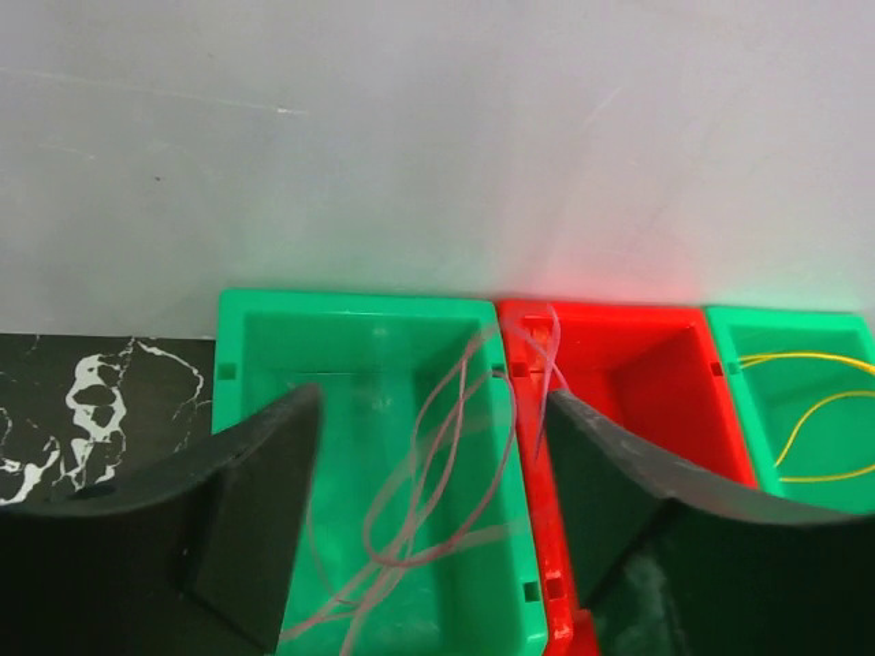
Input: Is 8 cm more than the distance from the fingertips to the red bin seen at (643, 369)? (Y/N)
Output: N
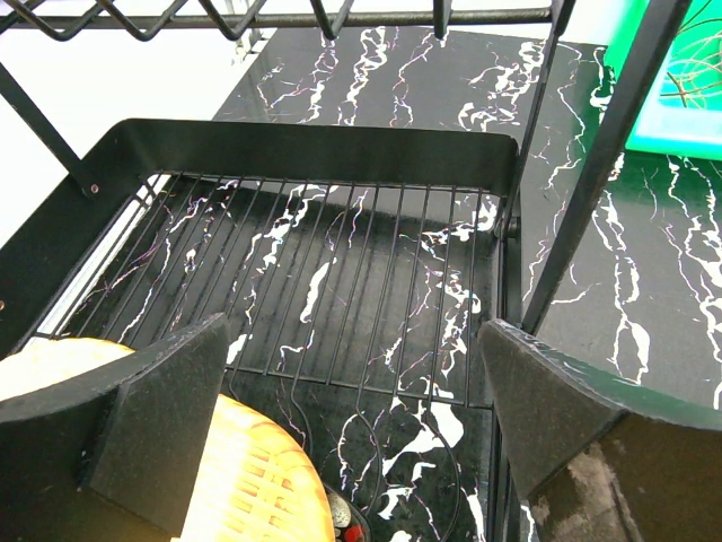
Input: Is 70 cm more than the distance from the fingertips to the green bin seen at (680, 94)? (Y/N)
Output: Y
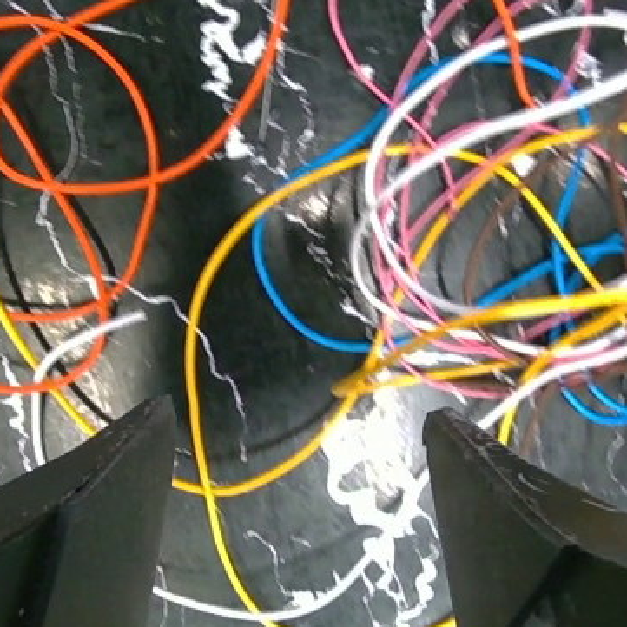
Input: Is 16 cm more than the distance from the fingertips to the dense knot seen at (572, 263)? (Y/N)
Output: Y
